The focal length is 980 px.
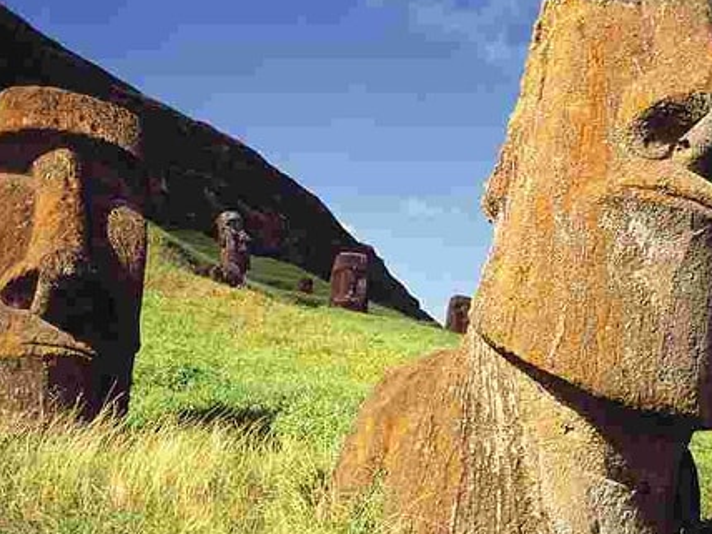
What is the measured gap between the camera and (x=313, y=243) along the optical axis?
70935mm

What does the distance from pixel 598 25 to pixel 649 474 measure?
213 cm

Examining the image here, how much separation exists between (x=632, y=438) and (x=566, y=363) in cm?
52

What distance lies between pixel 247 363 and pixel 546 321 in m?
12.7

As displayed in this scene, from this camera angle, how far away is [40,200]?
7.22 meters

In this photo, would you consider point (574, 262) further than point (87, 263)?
No

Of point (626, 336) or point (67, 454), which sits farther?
point (67, 454)

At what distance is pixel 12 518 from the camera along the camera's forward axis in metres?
4.65

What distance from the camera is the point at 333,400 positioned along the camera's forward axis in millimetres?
11219

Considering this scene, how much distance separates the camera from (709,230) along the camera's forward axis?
163 inches

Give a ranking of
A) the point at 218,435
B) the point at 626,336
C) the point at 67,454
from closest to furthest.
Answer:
1. the point at 626,336
2. the point at 67,454
3. the point at 218,435

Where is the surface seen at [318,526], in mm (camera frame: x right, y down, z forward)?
(-175, 1228, 4676)

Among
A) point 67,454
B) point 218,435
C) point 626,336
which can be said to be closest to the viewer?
point 626,336

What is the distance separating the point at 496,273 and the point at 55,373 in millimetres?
3587

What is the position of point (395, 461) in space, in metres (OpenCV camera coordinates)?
(0.20, 0.99, 4.99)

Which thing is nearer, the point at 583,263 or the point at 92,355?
the point at 583,263

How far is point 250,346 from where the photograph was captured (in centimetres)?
1988

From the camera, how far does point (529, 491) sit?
14.6 ft

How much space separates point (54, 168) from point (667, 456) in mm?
4869

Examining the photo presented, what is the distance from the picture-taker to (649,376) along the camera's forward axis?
411cm

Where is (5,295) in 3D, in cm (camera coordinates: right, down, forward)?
(-242, 20, 696)

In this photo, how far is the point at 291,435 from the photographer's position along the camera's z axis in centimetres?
826

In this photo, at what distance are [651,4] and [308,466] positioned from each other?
3.41 metres
